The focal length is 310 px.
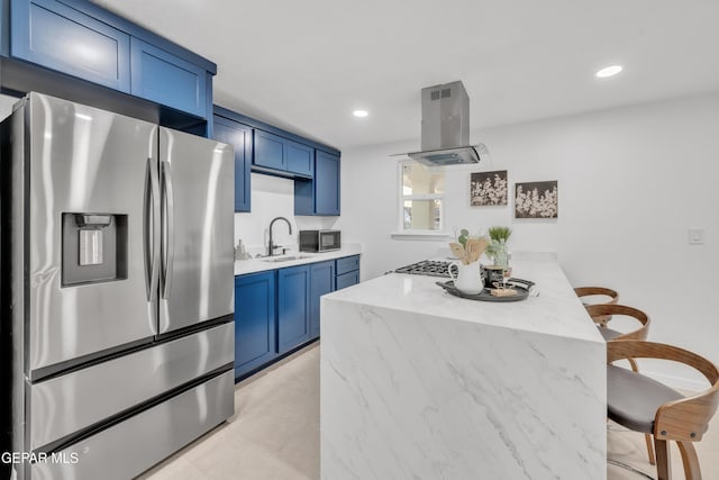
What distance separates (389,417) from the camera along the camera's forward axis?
1.31 m

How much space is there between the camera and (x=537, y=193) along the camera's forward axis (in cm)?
320

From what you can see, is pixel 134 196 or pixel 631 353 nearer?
pixel 631 353

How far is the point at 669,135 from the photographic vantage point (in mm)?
2668

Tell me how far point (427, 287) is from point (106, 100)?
6.92 ft

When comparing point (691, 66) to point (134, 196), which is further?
point (691, 66)

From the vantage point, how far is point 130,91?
5.57ft

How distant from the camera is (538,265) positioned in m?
2.67

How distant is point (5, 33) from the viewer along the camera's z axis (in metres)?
1.31

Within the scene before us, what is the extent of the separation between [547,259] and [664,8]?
2085 millimetres

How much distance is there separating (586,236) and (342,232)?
282 centimetres

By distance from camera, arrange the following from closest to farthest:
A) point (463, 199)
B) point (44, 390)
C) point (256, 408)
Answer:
point (44, 390)
point (256, 408)
point (463, 199)

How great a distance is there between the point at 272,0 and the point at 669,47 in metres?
2.33

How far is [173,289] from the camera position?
1.70 m

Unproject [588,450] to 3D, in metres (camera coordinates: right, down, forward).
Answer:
(0.71, 0.65, 0.97)

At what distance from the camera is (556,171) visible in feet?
10.2

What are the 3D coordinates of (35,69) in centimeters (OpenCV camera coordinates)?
(-149, -78, 144)

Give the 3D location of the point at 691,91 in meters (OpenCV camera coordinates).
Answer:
(2.66, -1.19, 2.51)

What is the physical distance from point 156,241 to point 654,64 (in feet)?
10.8

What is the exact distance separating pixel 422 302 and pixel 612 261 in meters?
2.56

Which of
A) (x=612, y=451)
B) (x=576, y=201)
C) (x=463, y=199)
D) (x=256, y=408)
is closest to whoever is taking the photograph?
(x=612, y=451)

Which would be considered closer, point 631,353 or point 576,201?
point 631,353

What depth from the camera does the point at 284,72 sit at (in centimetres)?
223
